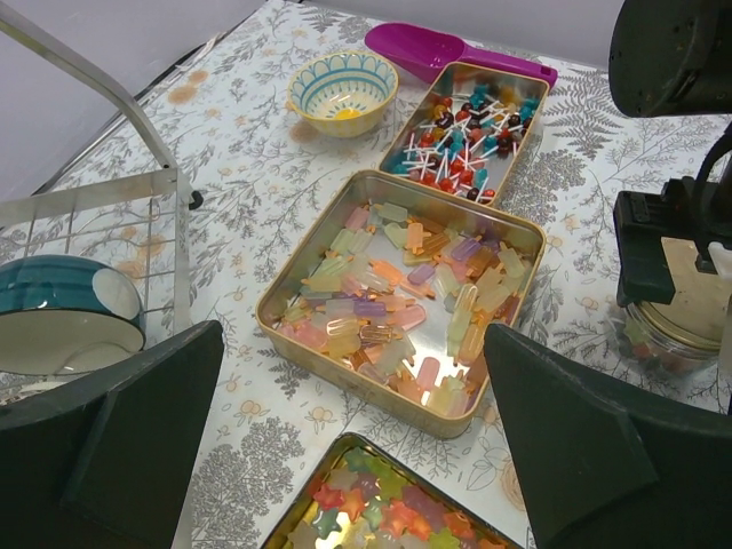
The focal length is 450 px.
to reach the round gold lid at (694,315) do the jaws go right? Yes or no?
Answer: Yes.
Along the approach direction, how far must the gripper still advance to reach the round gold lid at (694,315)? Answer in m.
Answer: 0.090
